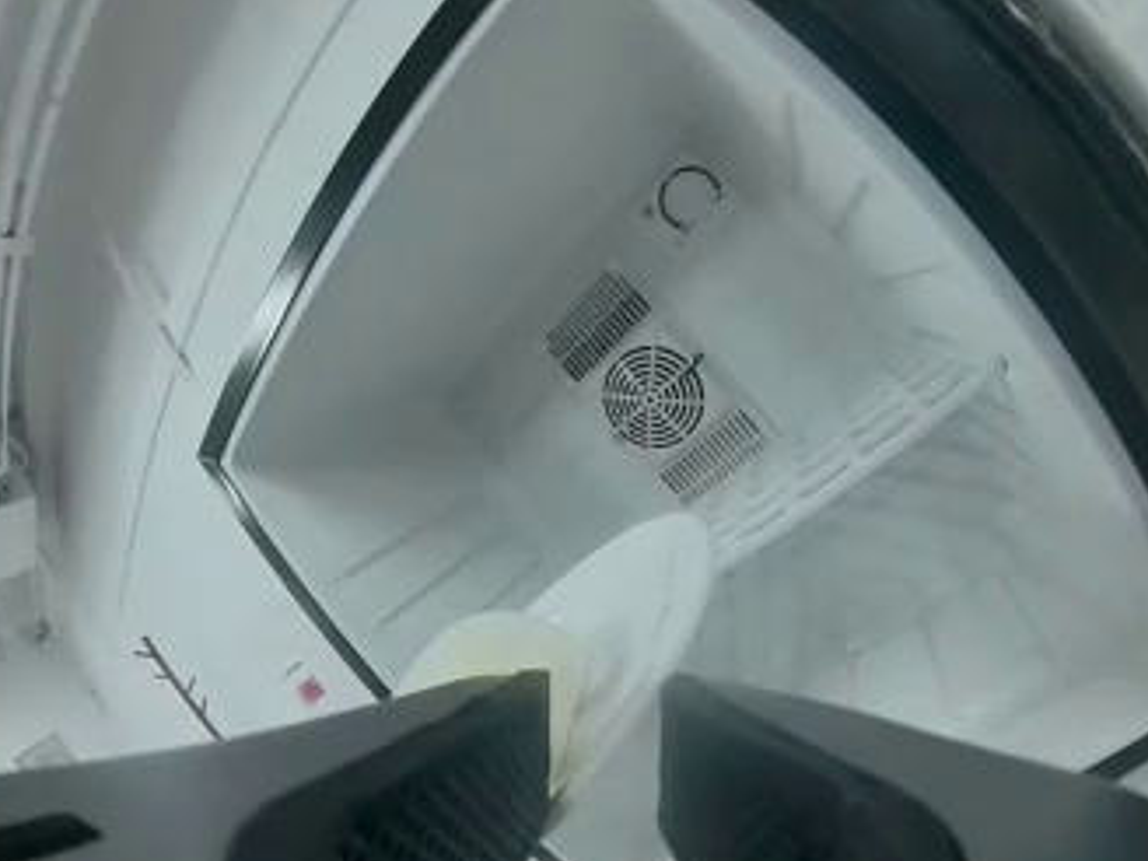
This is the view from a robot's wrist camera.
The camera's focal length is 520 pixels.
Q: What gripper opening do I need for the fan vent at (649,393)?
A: 7.8cm wide.
